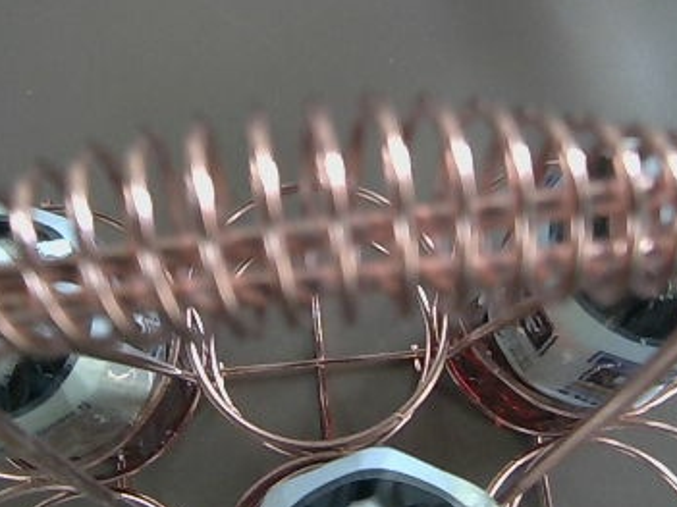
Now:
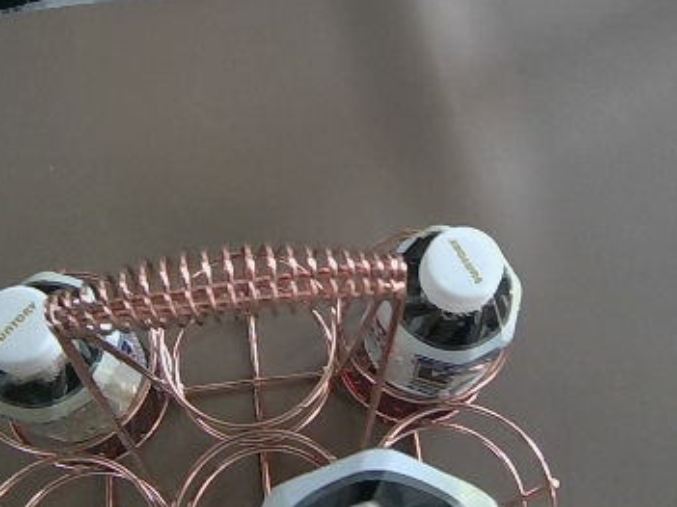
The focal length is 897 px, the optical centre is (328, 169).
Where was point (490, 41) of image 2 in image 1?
out of view
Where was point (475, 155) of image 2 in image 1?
[592, 44]
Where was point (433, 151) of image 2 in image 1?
[534, 42]
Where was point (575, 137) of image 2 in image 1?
out of view
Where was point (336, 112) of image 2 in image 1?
out of view
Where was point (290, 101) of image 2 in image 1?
out of view
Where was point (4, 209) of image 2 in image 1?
out of view
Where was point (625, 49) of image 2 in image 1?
out of view
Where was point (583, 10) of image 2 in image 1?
out of view
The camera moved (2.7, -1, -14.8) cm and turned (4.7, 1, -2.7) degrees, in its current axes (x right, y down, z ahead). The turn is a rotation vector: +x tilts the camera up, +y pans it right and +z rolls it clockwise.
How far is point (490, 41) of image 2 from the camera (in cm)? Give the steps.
Match in image 1: out of view, so can't triangulate
Estimated depth ~ 63.9 cm
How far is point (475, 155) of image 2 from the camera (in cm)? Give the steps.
Match in image 1: (592, 44)
Lens distortion: small
With the camera's turn undone = (592, 44) rotated by (-4.7, -1, 2.7) degrees = (577, 131)
Disparity in x = 577 - 475 = 102 px
Pixels from centre = 577 - 328 = 249 px
Depth = (focal length * move right - pixels from centre * move ahead) / disparity = (897 * 2.7 - 249 * (-14.8)) / 102 = (2421.9 - (-3685.2)) / 102 = 6107.1 / 102 = 59.9 cm
